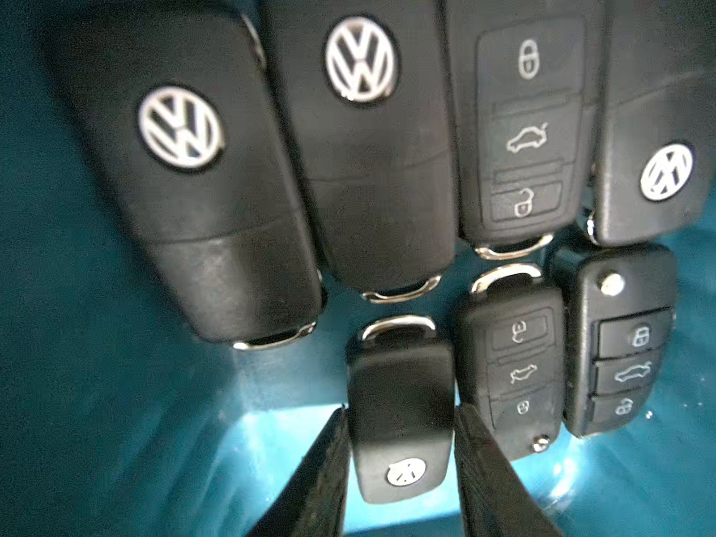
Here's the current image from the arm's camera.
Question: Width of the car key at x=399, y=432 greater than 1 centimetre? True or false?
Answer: True.

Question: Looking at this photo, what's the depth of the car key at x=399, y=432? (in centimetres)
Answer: 8.7

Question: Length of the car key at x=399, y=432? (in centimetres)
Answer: 5.7

